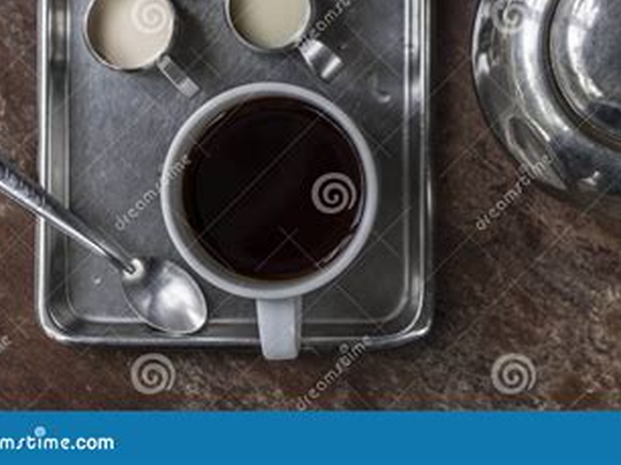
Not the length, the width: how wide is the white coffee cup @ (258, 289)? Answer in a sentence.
In reality, the white coffee cup @ (258, 289) is 8.9 cm wide.

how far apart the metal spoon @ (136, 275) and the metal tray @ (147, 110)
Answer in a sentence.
The estimated distance from the metal tray @ (147, 110) to the metal spoon @ (136, 275) is 7.5 cm.

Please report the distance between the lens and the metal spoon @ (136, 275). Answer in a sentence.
Relative to the camera, the metal spoon @ (136, 275) sits at a depth of 81.5 cm.

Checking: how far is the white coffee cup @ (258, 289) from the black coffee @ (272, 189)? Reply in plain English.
Straight-line distance, the white coffee cup @ (258, 289) to the black coffee @ (272, 189): 4.9 cm.

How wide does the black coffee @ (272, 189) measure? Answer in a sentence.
The black coffee @ (272, 189) is roughly 7.9 cm across.

